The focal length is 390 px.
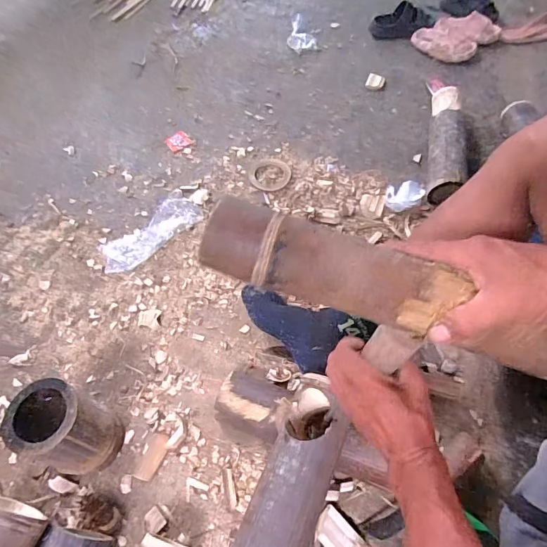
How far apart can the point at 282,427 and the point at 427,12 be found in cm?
126.9

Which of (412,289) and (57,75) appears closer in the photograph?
(412,289)

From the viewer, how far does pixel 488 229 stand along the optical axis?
0.468 m

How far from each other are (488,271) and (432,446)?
18.8cm

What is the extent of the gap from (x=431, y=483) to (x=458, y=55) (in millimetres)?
1105

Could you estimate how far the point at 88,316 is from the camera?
732 millimetres

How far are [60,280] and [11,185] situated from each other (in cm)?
33.5

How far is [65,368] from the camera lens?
0.679 metres

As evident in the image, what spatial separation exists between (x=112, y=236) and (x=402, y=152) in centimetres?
67.6

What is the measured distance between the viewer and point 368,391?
0.391m

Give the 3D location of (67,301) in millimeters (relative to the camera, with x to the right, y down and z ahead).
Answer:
(-394, 54, 751)

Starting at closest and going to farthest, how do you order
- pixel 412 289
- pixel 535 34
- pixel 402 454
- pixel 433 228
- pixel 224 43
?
pixel 412 289
pixel 402 454
pixel 433 228
pixel 535 34
pixel 224 43

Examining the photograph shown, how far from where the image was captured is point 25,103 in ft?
3.823

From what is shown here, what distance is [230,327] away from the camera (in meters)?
0.710

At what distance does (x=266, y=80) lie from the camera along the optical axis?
1084mm

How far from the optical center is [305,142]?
94.5 centimetres

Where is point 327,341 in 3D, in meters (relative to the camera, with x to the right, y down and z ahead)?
(0.078, 0.099, 0.573)

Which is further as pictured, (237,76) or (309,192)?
(237,76)

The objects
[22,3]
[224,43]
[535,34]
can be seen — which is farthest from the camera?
[22,3]

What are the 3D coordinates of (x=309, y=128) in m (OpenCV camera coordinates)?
(0.088, -0.360, 0.976)

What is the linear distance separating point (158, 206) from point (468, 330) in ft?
2.323

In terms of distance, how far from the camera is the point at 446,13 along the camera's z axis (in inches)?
46.61

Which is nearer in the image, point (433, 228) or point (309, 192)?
point (433, 228)
